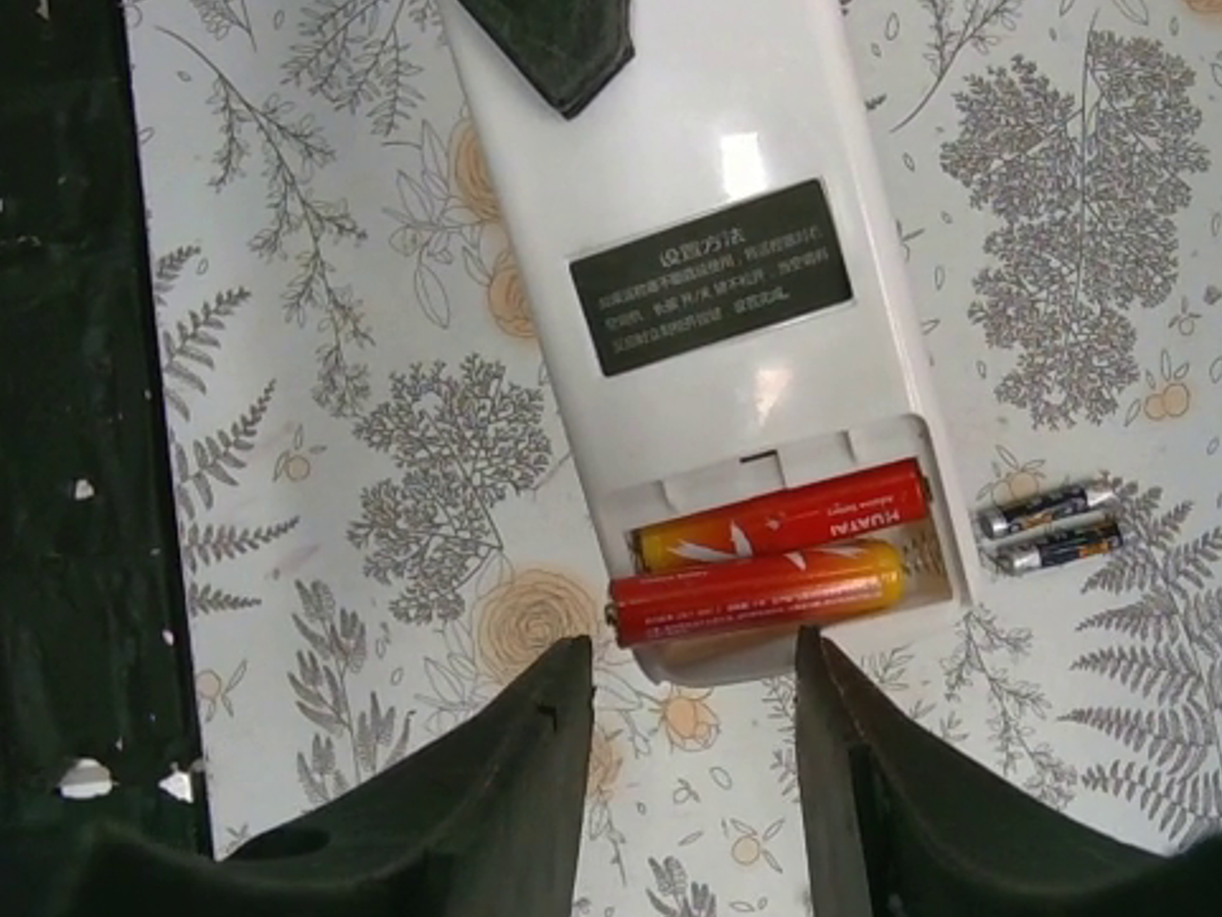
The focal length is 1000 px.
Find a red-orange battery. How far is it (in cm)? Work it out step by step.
Position in the image: (880, 499)
Edge pixels: (639, 559), (925, 486)
Size in pixels = sqrt((925 - 639)**2 + (559 - 486)**2) = 295 px
True size ~ 4.4 cm
Depth = focal length * true size / size in pixels = 1000 * 4.4 / 295 = 14.9 cm
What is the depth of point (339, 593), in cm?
31.2
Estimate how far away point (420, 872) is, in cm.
6.5
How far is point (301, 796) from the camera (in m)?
0.31
